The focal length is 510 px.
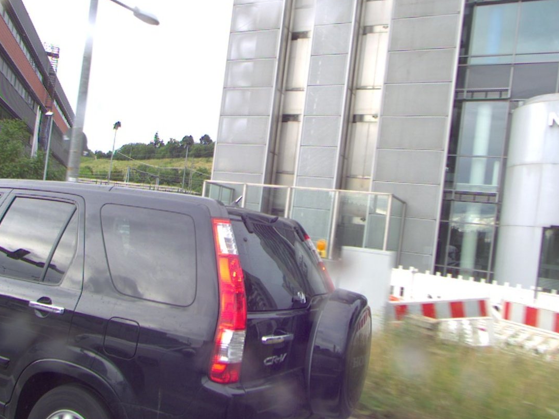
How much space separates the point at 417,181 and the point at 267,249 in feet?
54.8

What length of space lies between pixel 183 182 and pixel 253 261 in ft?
162

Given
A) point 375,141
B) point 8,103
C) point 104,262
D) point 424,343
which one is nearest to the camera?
point 104,262

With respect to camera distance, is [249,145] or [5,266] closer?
[5,266]

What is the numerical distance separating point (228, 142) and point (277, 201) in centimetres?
320

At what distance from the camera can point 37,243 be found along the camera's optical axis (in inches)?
118

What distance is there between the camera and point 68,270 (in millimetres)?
3007

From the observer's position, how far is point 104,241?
2660 millimetres

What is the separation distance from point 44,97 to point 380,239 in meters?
59.2

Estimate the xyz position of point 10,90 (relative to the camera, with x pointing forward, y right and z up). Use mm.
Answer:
(47505, -25610, 10842)

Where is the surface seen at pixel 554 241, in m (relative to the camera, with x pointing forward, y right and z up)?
(22.18, 11.43, -1.33)

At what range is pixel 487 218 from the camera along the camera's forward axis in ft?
61.7

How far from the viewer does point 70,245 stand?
2924 mm

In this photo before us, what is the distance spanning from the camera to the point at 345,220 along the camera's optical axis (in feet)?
68.0

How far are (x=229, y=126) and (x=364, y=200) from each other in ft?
21.0

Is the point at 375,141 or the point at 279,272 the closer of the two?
the point at 279,272

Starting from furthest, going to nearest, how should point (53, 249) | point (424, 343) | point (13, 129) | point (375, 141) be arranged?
point (13, 129) → point (375, 141) → point (424, 343) → point (53, 249)

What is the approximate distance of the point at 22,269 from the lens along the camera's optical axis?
2.94m

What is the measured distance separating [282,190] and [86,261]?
19294mm

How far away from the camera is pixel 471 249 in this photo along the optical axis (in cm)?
1903

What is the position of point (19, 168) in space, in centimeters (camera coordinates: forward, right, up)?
(3509, -1841, 282)

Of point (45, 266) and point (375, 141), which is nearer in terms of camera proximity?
point (45, 266)

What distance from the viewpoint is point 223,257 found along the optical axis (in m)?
2.31
